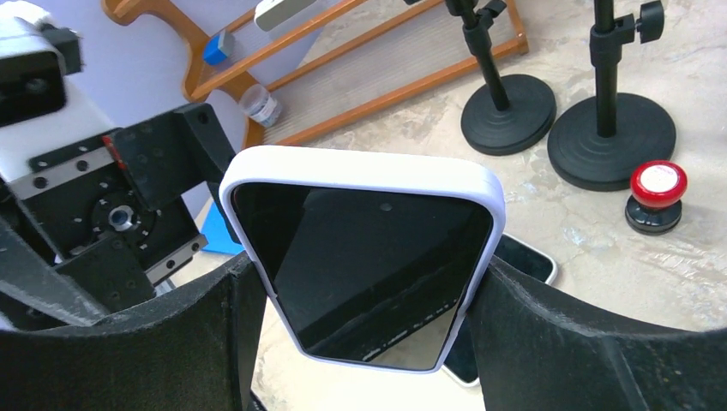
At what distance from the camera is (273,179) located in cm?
8.9

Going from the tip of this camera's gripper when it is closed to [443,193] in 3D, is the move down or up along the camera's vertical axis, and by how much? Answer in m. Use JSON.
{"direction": "up", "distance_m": 0.019}

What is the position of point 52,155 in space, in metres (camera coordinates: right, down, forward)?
(-0.163, -0.029, 0.188)

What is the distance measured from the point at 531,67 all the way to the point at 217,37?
18.63 inches

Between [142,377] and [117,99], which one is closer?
[142,377]

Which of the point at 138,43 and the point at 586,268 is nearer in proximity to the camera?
the point at 586,268

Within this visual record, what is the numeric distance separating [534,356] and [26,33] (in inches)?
9.29

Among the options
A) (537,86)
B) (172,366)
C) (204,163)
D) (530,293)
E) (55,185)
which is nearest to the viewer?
(172,366)

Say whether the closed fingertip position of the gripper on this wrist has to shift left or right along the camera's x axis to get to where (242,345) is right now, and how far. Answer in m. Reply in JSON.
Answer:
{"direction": "left", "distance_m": 0.036}

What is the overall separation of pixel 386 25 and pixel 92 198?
55.9 centimetres

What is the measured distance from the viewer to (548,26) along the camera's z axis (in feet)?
1.595

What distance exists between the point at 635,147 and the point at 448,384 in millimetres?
294

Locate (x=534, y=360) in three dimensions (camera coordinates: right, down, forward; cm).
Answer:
(3.6, 3.3, 8.2)

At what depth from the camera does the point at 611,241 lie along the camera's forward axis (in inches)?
13.68

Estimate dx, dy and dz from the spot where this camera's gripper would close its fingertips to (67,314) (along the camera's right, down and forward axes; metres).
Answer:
(-0.131, 0.030, 0.011)

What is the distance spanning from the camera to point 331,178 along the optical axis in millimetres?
88

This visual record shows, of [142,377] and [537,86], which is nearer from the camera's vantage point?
[142,377]

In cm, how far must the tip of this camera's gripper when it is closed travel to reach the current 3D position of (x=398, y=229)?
5.2

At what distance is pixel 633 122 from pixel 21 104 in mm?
466

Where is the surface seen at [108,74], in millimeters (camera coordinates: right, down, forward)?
(-407, -214, 572)

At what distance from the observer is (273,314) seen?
527mm

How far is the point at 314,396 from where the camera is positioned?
442 millimetres

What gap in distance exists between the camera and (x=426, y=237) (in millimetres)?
102

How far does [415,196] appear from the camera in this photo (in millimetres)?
88

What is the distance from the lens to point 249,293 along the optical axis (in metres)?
0.117

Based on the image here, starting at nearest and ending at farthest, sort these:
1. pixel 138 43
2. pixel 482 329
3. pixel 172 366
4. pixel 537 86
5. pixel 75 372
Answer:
pixel 75 372 < pixel 172 366 < pixel 482 329 < pixel 537 86 < pixel 138 43

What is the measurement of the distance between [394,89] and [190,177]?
1.327 ft
